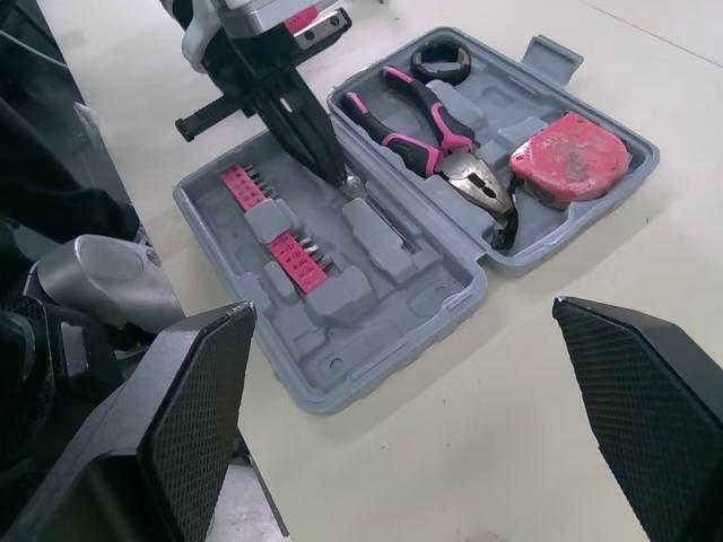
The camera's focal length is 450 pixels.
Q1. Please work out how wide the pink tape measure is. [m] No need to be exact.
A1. around 0.06 m

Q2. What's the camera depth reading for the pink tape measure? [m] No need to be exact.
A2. around 0.26 m

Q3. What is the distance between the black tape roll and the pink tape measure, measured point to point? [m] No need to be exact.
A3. around 0.14 m

